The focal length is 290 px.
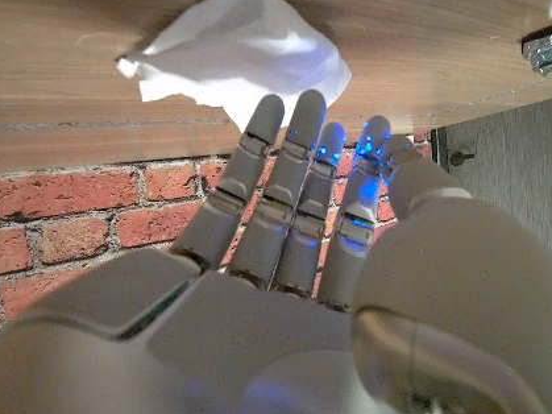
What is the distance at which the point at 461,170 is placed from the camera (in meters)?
1.82

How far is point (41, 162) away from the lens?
0.44m

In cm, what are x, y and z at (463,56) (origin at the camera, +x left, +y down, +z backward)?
(-15.7, -11.6, -23.1)

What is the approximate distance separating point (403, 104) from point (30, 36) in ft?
1.24

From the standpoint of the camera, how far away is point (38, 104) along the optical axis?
23.1cm

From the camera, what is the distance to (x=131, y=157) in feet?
1.63

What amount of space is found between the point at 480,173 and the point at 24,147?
2.08m

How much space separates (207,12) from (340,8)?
0.209ft

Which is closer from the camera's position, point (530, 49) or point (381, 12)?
point (381, 12)

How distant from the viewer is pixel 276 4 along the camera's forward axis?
12.6 centimetres

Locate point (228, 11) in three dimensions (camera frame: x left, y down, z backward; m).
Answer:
(0.018, -0.074, -0.128)

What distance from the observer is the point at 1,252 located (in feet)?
1.56

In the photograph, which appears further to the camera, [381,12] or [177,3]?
[381,12]

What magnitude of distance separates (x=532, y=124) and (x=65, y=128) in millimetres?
1955

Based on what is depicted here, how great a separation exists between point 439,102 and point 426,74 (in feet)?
0.54

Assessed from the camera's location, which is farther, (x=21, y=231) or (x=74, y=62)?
(x=21, y=231)

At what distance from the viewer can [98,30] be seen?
0.486 feet

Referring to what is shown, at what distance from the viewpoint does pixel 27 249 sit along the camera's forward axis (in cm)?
48.7

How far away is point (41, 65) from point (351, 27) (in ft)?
0.54

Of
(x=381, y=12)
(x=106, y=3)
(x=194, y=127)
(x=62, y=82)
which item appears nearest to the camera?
(x=106, y=3)

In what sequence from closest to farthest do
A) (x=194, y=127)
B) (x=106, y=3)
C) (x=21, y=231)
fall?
(x=106, y=3) < (x=194, y=127) < (x=21, y=231)

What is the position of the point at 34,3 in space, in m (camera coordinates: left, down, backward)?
(0.088, -0.070, -0.127)

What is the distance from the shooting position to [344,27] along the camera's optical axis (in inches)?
6.49
